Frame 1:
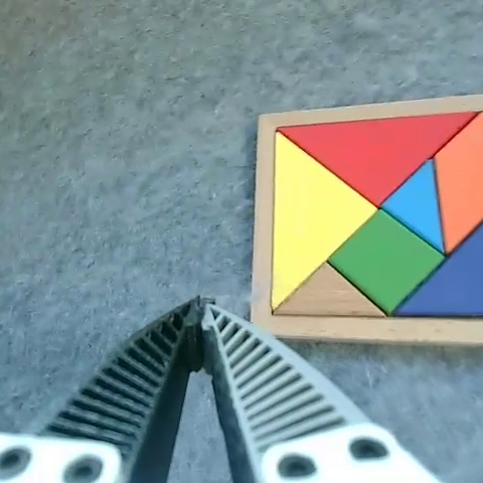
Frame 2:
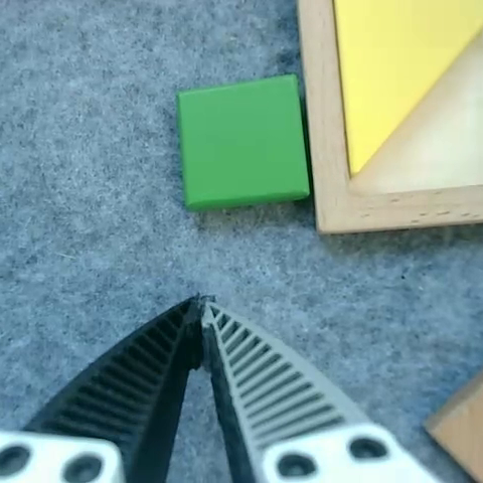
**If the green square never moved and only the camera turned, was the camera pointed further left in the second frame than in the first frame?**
No.

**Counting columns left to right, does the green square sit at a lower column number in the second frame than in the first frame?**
Yes.

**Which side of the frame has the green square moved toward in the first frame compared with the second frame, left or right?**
Right.

